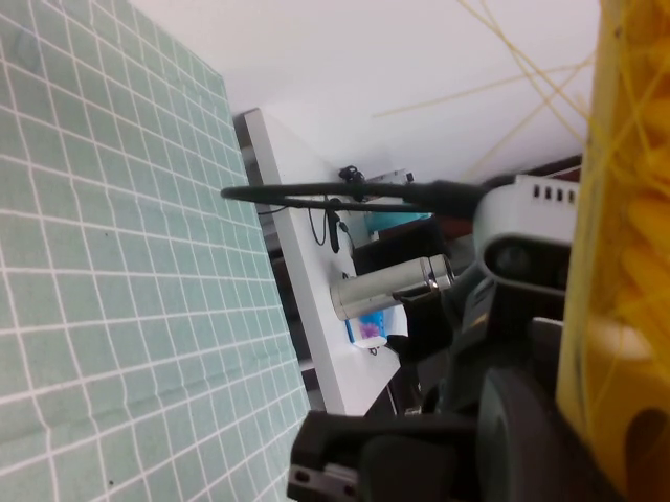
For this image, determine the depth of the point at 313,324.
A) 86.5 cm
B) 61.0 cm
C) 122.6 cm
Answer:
A
